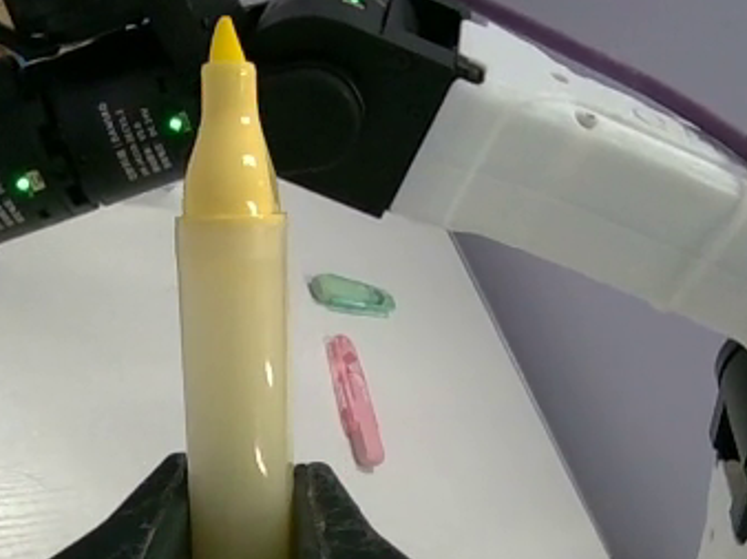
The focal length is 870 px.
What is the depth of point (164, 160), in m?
0.305
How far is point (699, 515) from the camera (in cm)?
82.2
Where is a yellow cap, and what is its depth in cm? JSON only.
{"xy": [235, 58], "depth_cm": 11.6}
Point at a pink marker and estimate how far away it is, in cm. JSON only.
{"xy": [352, 392], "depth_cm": 64.2}
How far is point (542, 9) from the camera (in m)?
0.925
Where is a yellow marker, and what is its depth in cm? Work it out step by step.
Pixel: (235, 224)
Opposite edges: (185, 388), (287, 385)
Size in pixels = sqrt((287 - 185)^2 + (388 - 385)^2) = 102 px
Actual size ≈ 1.4 cm
Depth = focal length * actual size / size in pixels = 870 * 1.4 / 102 = 11.9 cm
